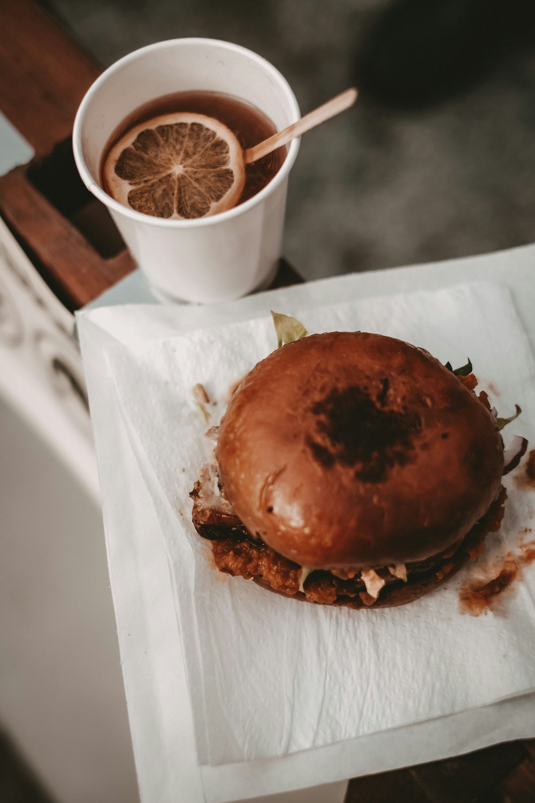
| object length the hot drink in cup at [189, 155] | 6.9 cm |
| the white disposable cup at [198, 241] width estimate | 7.9 cm |
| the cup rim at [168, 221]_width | 7.9 cm |
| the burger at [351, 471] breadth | 11.2 cm |
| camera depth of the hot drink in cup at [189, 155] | 28.0 cm |
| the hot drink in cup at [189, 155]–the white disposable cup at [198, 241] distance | 3.5 cm |
